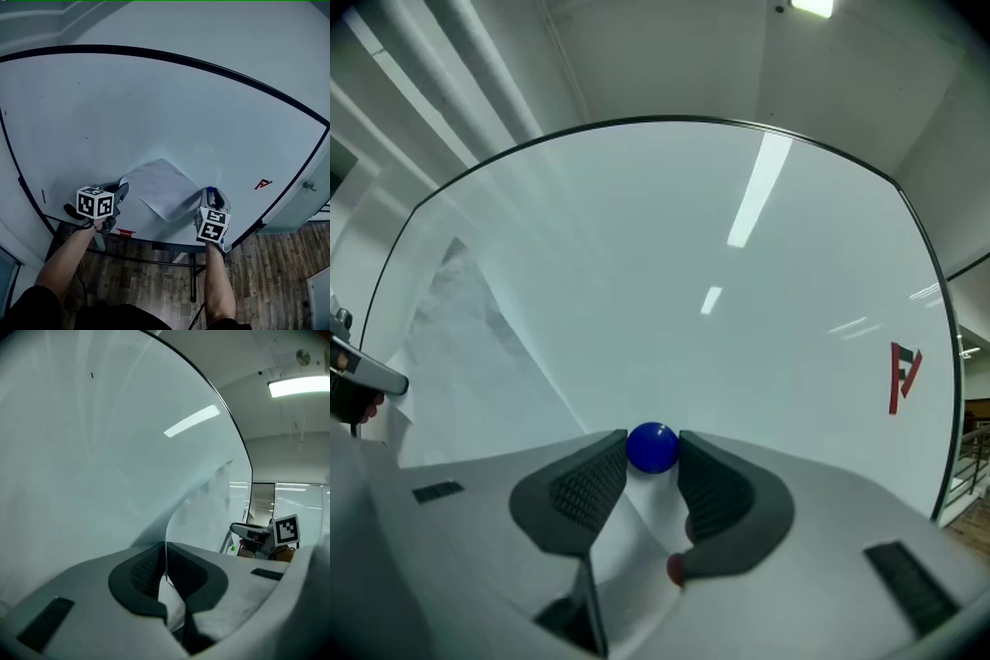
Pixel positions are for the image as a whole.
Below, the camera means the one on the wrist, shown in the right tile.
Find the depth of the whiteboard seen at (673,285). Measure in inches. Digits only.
5.0
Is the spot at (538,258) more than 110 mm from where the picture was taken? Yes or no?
yes
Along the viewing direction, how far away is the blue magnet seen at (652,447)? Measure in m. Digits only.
0.098
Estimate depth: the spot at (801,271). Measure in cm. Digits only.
12.5
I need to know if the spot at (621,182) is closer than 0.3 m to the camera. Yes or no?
yes
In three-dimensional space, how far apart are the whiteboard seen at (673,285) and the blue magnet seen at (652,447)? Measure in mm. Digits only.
101
